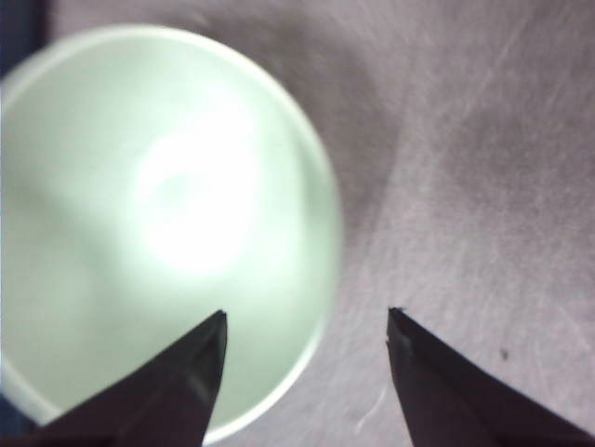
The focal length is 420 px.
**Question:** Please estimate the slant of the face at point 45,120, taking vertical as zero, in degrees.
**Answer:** 19

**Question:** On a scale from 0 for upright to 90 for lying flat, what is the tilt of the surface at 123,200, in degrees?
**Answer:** 89

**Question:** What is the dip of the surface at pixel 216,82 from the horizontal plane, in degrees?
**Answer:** 68

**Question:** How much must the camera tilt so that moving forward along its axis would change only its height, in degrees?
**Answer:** 11

